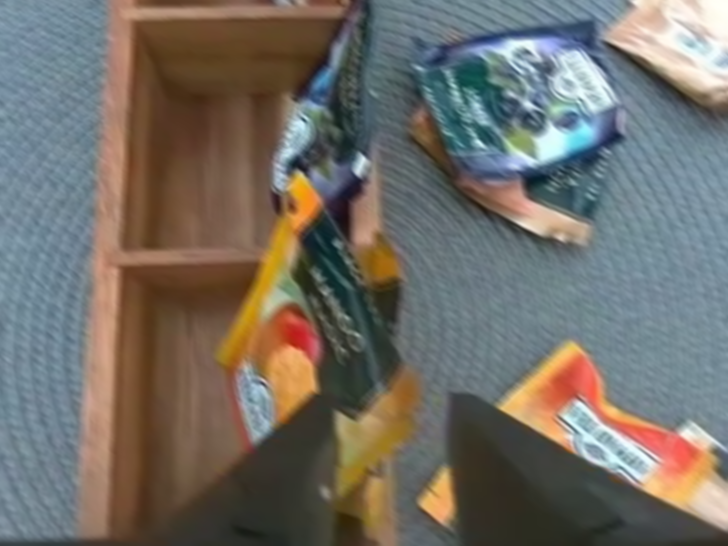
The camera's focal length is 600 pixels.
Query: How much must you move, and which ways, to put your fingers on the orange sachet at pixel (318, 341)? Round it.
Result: 2cm to the left, then 0cm up, then 3cm forward.
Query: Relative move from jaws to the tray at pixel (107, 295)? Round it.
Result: 7cm to the left, then 1cm up, then 5cm forward.
